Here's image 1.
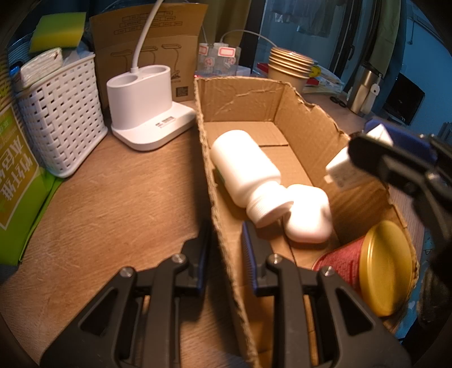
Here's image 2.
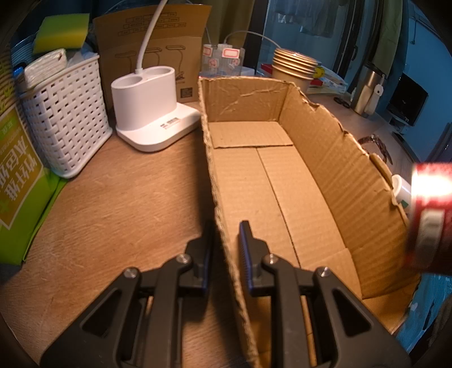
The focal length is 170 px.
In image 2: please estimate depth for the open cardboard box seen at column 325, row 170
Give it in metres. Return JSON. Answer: {"value_m": 0.155}
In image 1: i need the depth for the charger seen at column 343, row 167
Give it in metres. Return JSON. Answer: {"value_m": 0.080}
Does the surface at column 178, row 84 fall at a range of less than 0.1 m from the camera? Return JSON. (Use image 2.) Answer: {"value": false}
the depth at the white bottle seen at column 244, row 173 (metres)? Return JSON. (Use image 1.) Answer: {"value_m": 0.119}
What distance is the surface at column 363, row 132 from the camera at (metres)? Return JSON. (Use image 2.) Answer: {"value_m": 0.294}
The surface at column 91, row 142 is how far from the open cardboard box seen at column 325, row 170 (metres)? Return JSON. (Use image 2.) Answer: {"value_m": 0.262}
